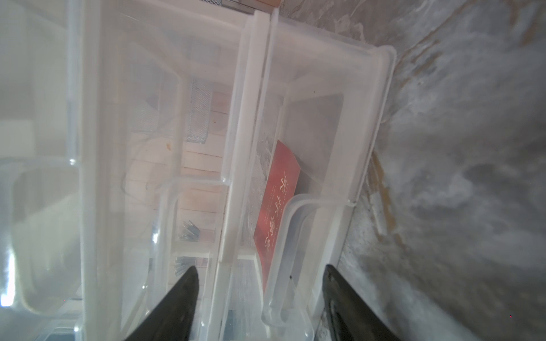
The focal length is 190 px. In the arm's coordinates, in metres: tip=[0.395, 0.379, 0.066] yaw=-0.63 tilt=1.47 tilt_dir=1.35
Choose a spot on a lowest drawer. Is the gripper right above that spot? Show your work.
Lowest drawer: pixel (366, 148)
Where the gripper would land: (354, 283)
Error right in the image: about 0.042 m
Error up in the image: about 0.056 m
Image right, in the arm's axes = (cos(yaw), sin(yaw)) = (cos(-0.63), sin(-0.63)) = (0.808, -0.589)
Image up, in the arm's axes = (-sin(yaw), cos(yaw)) = (0.589, 0.808)
Move = error right * image right + error up * image up = 0.042 * (0.808, -0.589) + 0.056 * (0.589, 0.808) = (0.067, 0.021) m
Target = tip + move = (0.395, 0.379) + (0.067, 0.021) = (0.462, 0.400) m
Length of the move = sqrt(0.067^2 + 0.021^2) = 0.070 m
Lined up (within 0.02 m)? 0.070 >= 0.02, so no
